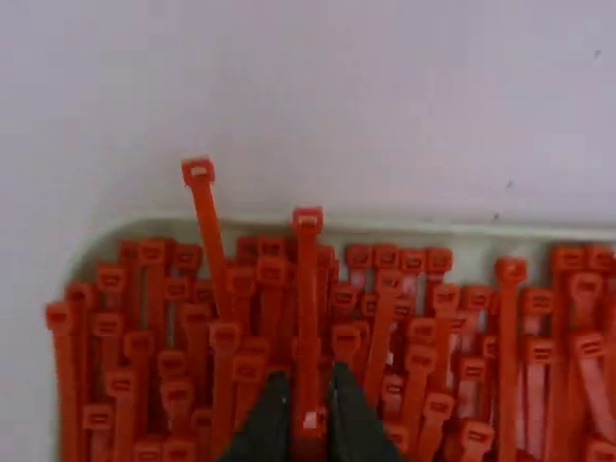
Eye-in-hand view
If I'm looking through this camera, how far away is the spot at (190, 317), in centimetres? 13.5 centimetres
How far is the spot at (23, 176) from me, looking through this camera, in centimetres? 14.8 centimetres
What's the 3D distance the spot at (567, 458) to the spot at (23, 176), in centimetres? 21.3 centimetres
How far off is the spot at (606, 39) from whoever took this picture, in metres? 0.155 metres
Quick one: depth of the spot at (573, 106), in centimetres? 15.3 centimetres
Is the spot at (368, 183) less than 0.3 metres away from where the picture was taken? yep
